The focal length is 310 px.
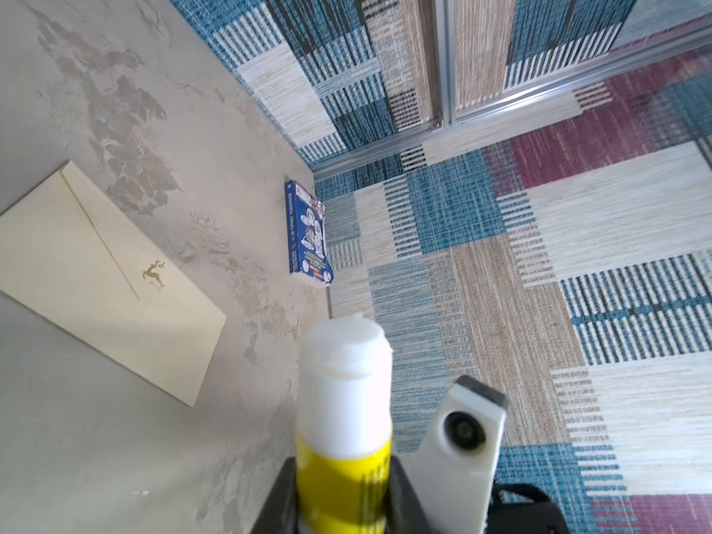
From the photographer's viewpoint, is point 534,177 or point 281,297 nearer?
point 281,297

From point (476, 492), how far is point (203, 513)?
0.288 meters

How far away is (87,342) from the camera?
0.783ft

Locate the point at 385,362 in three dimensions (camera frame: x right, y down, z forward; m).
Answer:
(0.007, 0.021, 0.075)

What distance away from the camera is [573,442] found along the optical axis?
1.965ft

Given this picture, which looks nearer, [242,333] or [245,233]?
[242,333]

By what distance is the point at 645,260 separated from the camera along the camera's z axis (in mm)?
619

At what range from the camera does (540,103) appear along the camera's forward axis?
751mm

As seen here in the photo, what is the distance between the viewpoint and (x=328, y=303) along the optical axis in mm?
789

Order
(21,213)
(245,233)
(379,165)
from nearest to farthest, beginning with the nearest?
(21,213) → (245,233) → (379,165)

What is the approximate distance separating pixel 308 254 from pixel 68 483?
0.465 m

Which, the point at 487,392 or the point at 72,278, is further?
the point at 72,278

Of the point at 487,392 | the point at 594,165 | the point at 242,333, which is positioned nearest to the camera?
the point at 487,392

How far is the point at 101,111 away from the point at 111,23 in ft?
0.362

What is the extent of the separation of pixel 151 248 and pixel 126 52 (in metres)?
0.213

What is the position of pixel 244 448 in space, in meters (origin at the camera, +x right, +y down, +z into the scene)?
(-0.140, 0.212, 0.384)

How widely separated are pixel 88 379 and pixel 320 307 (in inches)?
19.10

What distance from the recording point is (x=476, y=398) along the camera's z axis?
0.172 metres

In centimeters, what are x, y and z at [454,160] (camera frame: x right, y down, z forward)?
(24.6, -25.3, 79.0)

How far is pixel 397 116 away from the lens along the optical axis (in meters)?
0.773

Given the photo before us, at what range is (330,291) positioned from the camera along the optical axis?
826 millimetres

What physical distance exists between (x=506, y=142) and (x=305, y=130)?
489 mm

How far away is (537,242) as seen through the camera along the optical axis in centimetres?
68.8
